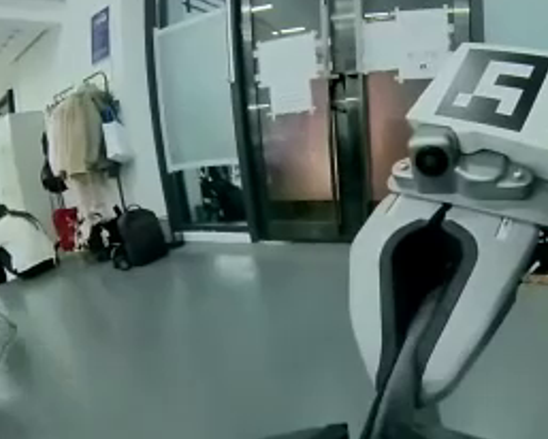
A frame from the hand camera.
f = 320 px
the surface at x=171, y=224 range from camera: 2.92 m
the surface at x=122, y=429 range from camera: 0.92 m
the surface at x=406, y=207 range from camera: 0.17 m
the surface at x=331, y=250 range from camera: 2.14 m
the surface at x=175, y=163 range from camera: 2.88 m
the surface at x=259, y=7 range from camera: 2.15 m
